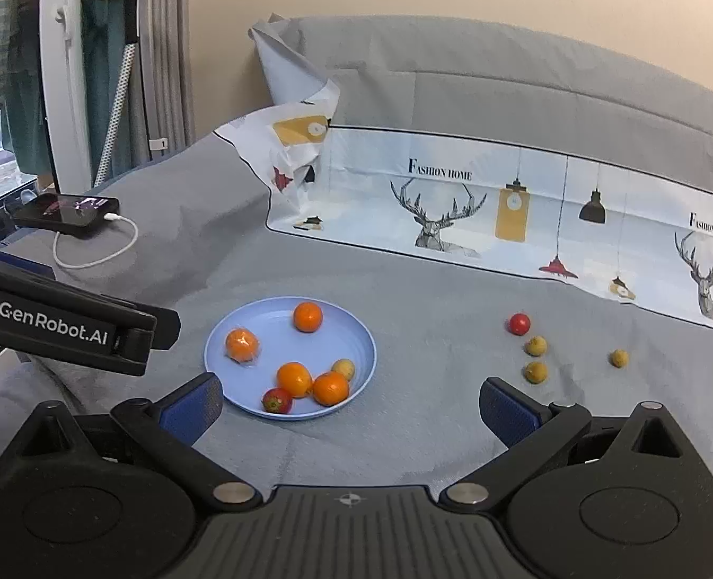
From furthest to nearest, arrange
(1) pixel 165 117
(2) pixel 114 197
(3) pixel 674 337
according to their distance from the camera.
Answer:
(1) pixel 165 117
(3) pixel 674 337
(2) pixel 114 197

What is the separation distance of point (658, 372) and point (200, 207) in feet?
2.327

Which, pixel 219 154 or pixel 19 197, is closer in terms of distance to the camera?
pixel 219 154

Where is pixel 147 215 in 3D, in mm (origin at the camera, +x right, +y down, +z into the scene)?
(-267, -94, 452)

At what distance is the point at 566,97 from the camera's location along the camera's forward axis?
61.5cm

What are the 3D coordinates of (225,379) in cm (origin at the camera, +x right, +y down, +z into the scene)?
(-14.6, 10.1, 41.9)

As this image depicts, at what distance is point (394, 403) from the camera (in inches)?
16.54

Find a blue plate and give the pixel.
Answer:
(249, 324)

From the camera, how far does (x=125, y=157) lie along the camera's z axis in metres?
0.874

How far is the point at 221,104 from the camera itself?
1.032 meters

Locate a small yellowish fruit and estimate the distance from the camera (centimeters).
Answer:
(343, 368), 43.0 centimeters

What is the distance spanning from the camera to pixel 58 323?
9.4 cm

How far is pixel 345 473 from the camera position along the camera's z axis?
34.2cm

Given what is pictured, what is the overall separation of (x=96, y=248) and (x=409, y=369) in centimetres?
39.3

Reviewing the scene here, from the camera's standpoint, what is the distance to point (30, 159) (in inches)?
59.31

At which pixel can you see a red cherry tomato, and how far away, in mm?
(518, 323), 518 mm

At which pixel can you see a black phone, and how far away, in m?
(67, 209), 0.389 m

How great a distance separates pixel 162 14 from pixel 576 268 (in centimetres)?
118.9

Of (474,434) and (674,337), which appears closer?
(474,434)

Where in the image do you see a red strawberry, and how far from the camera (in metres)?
(277,400), 0.379 metres

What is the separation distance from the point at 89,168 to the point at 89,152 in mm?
63

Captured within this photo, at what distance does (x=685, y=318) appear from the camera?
551 millimetres
